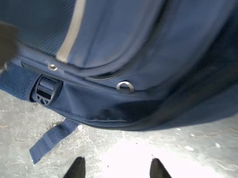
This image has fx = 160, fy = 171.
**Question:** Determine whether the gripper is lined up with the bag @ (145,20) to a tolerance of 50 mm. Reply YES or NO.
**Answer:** NO

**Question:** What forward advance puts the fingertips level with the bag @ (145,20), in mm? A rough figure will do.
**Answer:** approx. 49 mm

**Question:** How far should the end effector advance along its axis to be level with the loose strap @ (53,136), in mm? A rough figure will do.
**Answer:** approx. 116 mm

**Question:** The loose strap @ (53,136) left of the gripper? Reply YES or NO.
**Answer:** YES

